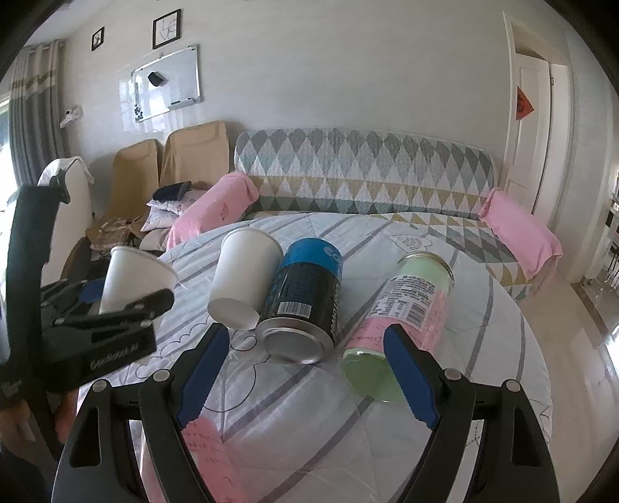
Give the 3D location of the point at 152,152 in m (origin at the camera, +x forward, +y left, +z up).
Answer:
(1.288, 1.076, 0.795)

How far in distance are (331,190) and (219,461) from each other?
1.255 meters

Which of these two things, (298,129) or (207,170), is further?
(207,170)

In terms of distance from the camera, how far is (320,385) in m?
0.180

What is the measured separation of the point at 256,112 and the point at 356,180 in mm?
730

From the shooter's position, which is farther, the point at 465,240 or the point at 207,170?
the point at 207,170

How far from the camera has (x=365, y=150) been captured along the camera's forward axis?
114.2 cm

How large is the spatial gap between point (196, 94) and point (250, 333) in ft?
5.197

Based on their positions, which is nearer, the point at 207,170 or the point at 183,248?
the point at 183,248

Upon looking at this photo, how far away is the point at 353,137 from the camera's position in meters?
1.155

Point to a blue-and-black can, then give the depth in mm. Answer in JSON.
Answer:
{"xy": [306, 302], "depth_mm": 180}

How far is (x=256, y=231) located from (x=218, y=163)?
127.5 cm

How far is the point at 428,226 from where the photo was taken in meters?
1.111

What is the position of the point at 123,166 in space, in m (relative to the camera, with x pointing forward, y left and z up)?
(1.302, 1.378, 0.754)

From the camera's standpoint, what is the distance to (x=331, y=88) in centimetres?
108.0

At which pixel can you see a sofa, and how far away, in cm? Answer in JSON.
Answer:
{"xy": [364, 174], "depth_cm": 117.8}

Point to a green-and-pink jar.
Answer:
[400, 318]

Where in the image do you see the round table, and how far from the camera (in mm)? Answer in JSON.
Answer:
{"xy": [484, 310], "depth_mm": 223}

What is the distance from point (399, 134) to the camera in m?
1.152

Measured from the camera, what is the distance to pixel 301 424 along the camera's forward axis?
15.2 cm

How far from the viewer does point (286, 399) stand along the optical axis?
170 millimetres
